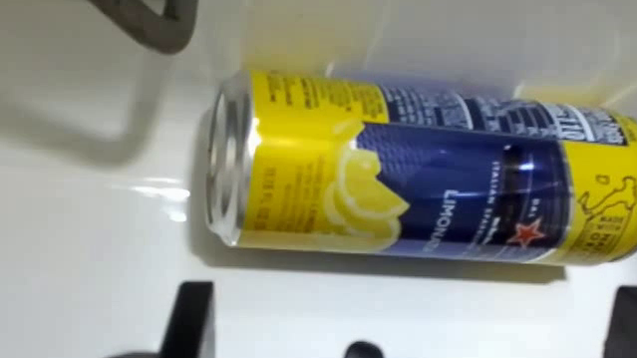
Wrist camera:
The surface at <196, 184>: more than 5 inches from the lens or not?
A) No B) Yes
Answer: B
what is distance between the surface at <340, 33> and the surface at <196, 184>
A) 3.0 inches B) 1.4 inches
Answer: A
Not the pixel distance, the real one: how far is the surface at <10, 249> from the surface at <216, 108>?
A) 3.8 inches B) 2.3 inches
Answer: A
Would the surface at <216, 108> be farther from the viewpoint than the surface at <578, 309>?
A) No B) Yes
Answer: A
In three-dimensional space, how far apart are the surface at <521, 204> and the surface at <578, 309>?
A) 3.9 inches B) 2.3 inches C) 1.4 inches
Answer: A
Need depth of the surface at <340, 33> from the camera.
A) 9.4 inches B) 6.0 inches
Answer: A
